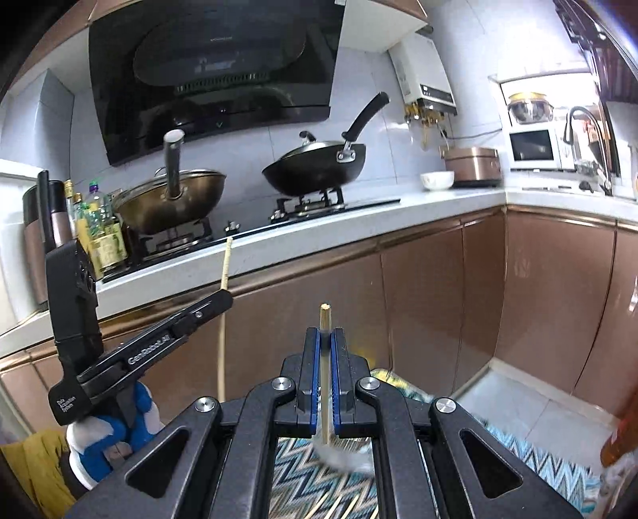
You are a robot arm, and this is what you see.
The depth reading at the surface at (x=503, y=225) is 70 cm.
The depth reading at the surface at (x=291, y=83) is 71 cm.
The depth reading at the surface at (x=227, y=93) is 63 cm.
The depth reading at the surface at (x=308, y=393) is 7 cm.
